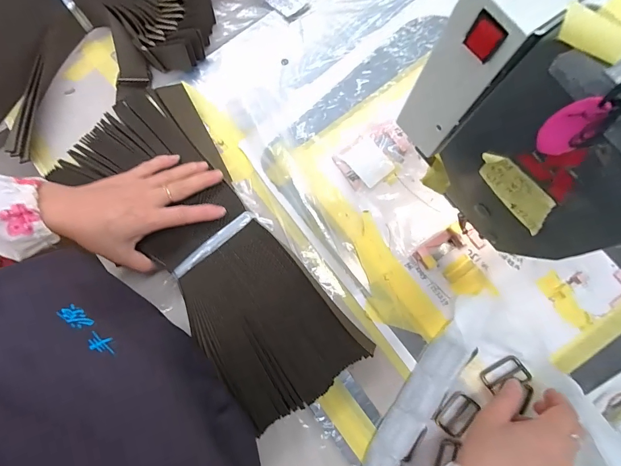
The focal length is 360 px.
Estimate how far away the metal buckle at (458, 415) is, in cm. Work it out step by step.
Edges: (472, 398), (447, 435)
Actual size: about 4.7 cm
Size in pixels = sqrt((472 - 447)^2 + (435 - 398)^2) = 45 px
Distance from the camera = focal length * actual size / size in pixels = 360 * 4.7 / 45 = 37.6 cm
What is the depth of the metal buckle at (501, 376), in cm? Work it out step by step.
Edges: (480, 380), (527, 368)
Actual size: about 4.9 cm
Size in pixels = sqrt((527 - 480)^2 + (380 - 368)^2) = 49 px
Distance from the camera = focal length * actual size / size in pixels = 360 * 4.9 / 49 = 36.0 cm
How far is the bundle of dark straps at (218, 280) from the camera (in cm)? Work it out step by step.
Edges: (104, 117), (329, 389)
Actual size: about 37.7 cm
Size in pixels = sqrt((329 - 104)^2 + (389 - 117)^2) = 353 px
Distance from the camera = focal length * actual size / size in pixels = 360 * 37.7 / 353 = 38.4 cm
